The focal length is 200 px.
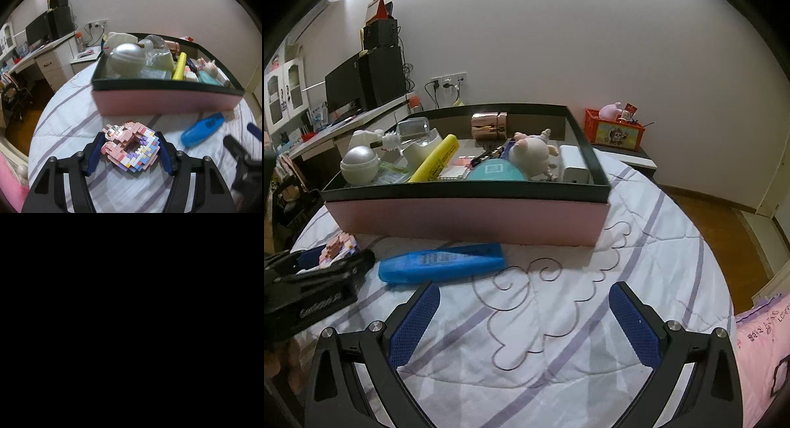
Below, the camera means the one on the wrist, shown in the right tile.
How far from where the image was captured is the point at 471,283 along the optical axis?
13.6cm

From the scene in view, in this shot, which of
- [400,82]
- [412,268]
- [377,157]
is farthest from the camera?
[400,82]

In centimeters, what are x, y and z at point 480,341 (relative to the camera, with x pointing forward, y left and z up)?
(10.8, 2.6, -7.0)

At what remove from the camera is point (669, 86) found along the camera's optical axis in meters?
0.812

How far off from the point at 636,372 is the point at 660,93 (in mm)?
1464

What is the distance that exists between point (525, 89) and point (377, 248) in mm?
1182

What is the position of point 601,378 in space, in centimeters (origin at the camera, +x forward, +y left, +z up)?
(8.8, -4.6, -9.0)

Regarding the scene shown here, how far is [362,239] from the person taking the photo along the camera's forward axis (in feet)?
0.528

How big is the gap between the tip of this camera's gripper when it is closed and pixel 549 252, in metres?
0.036

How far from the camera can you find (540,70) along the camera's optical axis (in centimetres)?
90.0

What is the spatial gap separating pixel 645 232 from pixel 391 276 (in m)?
0.218

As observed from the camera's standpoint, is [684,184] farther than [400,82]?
Yes

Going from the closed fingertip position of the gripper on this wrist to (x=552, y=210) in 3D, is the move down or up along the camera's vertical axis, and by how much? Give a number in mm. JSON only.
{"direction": "up", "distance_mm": 46}

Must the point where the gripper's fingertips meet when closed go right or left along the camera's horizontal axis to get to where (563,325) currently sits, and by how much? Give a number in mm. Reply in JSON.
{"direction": "right", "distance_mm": 24}

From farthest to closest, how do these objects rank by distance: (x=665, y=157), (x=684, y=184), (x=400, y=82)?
1. (x=684, y=184)
2. (x=665, y=157)
3. (x=400, y=82)

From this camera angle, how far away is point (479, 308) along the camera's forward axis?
0.404 ft

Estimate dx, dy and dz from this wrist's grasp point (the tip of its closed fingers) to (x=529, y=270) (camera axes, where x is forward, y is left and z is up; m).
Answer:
(0.015, -0.003, 0.004)

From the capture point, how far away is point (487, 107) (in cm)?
27.9

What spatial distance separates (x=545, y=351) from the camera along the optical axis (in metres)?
0.104

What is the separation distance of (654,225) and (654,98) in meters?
1.310

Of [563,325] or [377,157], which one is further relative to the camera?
[377,157]

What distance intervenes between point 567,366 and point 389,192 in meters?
0.169

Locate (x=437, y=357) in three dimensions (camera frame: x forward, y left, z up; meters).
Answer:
(0.098, 0.053, -0.081)

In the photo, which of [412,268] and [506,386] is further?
[412,268]

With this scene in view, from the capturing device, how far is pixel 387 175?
17.7 centimetres

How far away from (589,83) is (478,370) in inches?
51.32

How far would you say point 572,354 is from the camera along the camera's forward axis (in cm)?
10.1
